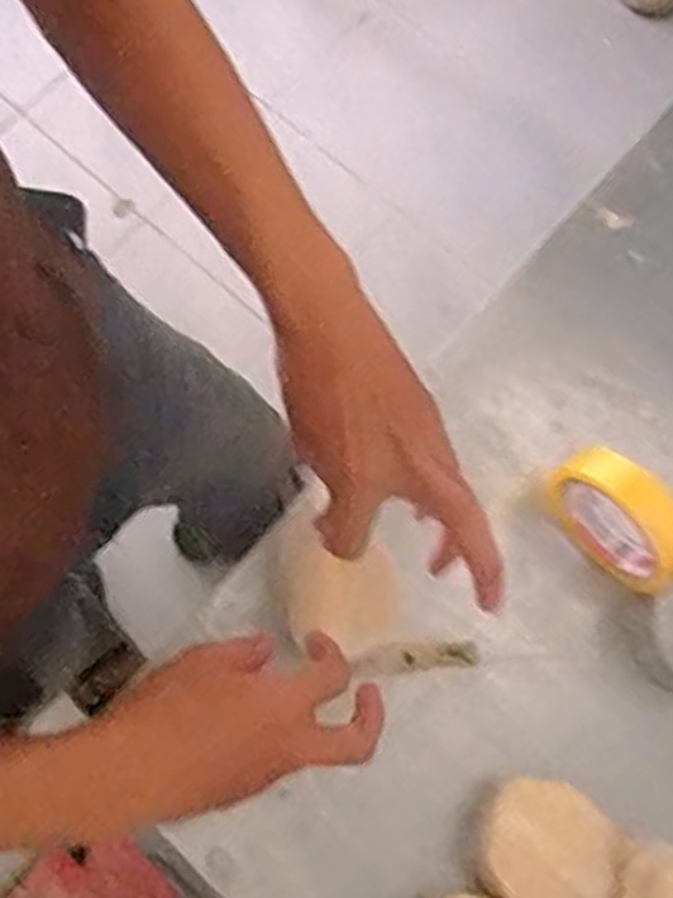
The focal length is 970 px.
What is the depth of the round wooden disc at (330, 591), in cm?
61.3
